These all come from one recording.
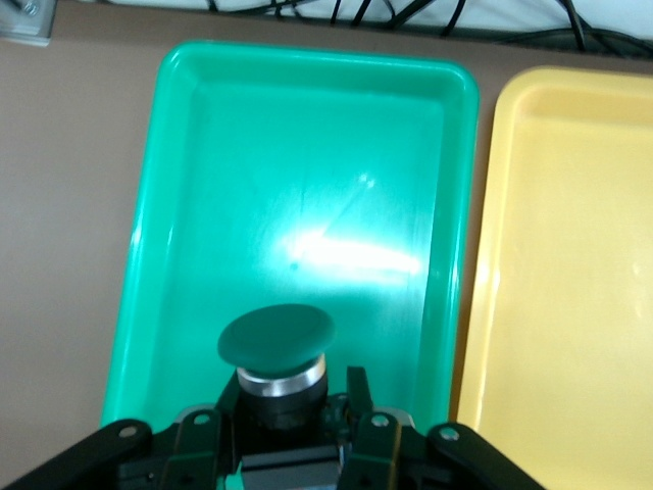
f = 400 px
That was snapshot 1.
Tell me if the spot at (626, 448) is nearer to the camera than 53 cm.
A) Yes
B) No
A) Yes
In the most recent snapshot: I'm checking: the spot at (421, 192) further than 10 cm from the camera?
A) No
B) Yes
B) Yes
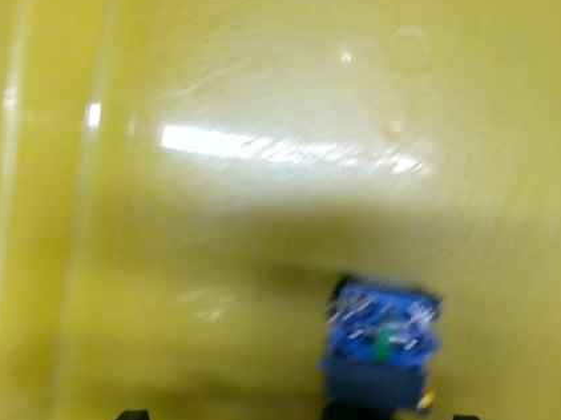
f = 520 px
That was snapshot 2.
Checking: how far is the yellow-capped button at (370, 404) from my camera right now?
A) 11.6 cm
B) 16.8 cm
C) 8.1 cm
B) 16.8 cm
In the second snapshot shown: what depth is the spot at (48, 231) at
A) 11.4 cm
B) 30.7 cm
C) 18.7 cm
C) 18.7 cm
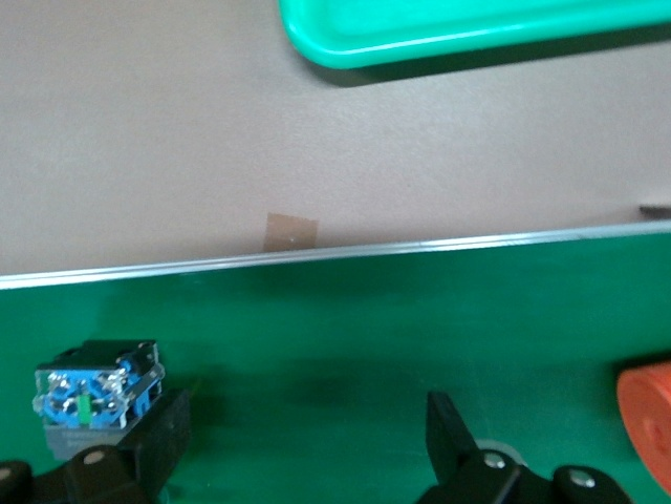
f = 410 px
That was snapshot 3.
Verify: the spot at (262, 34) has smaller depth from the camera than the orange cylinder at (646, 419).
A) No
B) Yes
A) No
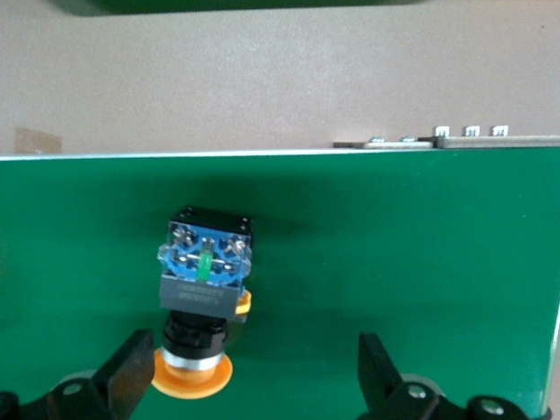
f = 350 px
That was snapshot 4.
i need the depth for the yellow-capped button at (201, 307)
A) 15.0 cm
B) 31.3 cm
A) 15.0 cm
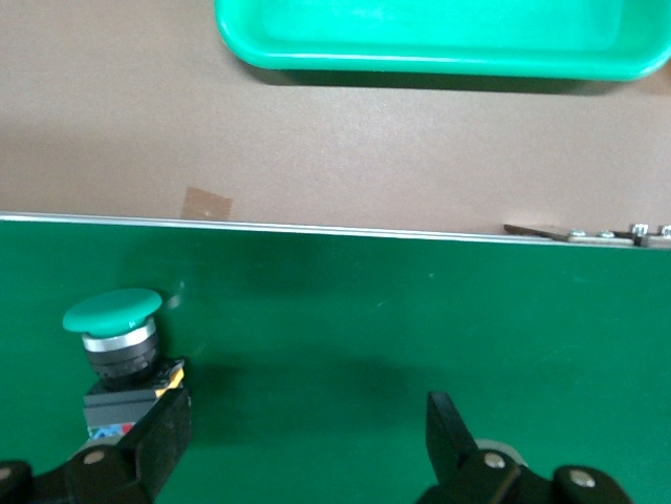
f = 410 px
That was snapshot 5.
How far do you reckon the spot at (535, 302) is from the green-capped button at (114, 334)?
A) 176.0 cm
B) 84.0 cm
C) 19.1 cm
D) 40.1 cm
C) 19.1 cm
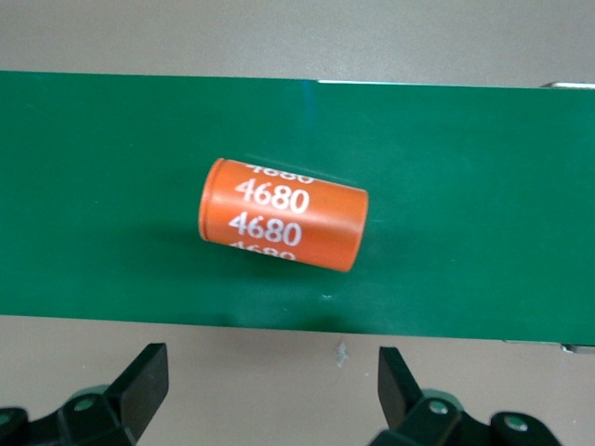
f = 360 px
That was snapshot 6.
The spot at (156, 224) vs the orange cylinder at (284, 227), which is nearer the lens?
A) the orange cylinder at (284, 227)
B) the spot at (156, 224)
A) the orange cylinder at (284, 227)
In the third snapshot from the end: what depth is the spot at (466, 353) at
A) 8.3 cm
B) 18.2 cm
B) 18.2 cm
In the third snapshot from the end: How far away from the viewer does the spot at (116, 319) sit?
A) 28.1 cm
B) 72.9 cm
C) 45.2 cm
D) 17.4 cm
D) 17.4 cm
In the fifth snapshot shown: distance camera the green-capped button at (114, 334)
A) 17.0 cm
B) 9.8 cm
A) 17.0 cm
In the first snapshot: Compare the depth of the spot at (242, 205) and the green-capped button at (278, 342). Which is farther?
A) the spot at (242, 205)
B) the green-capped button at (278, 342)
A) the spot at (242, 205)
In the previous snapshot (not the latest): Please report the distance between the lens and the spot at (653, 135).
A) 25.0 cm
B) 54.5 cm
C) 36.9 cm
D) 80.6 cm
A) 25.0 cm
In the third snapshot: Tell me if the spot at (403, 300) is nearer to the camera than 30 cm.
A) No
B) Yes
B) Yes
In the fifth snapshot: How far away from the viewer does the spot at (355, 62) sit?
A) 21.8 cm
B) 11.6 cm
A) 21.8 cm
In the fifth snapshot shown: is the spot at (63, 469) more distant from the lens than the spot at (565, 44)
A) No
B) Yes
A) No
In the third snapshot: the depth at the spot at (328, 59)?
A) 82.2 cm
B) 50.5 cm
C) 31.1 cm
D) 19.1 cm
D) 19.1 cm
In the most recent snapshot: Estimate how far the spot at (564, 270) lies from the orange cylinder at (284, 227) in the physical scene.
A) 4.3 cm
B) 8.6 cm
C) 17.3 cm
C) 17.3 cm
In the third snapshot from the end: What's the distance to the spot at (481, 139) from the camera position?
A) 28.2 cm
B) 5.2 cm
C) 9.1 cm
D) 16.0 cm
D) 16.0 cm
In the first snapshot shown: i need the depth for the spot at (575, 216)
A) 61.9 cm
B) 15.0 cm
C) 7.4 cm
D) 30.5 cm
D) 30.5 cm
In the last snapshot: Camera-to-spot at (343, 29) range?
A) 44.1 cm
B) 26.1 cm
B) 26.1 cm
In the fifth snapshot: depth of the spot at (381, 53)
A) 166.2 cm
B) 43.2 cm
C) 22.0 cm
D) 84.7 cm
C) 22.0 cm
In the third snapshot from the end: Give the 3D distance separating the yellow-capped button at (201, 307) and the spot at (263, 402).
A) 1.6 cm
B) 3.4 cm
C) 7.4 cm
C) 7.4 cm
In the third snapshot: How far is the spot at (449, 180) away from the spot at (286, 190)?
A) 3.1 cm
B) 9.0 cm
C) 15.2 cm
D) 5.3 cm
B) 9.0 cm
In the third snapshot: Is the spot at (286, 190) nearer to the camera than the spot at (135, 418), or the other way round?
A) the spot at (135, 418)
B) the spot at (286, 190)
A) the spot at (135, 418)
